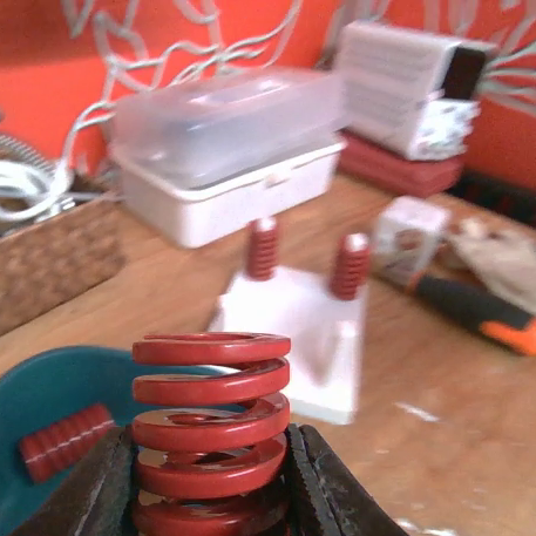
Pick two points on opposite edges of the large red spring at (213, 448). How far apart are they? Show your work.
Real size ≈ 2.5 cm
Edges: (143, 448), (285, 448)
Size in pixels = 285 - 143 = 142 px
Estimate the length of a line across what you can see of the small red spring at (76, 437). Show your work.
Real size ≈ 5.4 cm
Edges: (25, 463), (112, 420)
Size in pixels = sqrt((112 - 25)^2 + (463 - 420)^2) = 97 px
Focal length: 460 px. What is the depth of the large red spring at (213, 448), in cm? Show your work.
Distance = focal length * real size / size in pixels = 460 * 2.5 / 142 = 8.1 cm
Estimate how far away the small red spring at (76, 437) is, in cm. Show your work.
Distance = focal length * real size / size in pixels = 460 * 5.4 / 97 = 25.6 cm
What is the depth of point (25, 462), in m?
0.264
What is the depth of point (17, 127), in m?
0.497
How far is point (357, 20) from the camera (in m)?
0.722
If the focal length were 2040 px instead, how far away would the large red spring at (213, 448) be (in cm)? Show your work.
Distance = focal length * real size / size in pixels = 2040 * 2.5 / 142 = 35.9 cm
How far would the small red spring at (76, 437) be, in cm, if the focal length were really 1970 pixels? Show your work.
Distance = focal length * real size / size in pixels = 1970 * 5.4 / 97 = 109.7 cm
